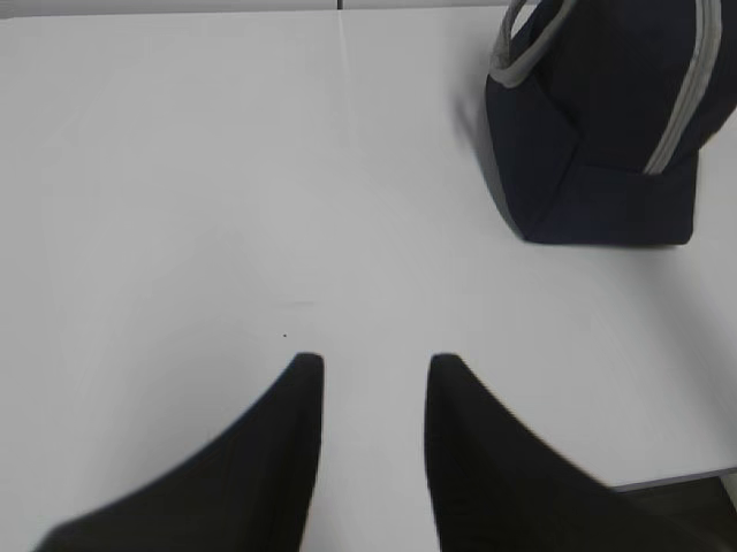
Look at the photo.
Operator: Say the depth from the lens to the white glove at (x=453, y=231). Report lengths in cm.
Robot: can't see any white glove
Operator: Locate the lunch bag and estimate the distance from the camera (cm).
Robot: (x=599, y=128), 39.9 centimeters
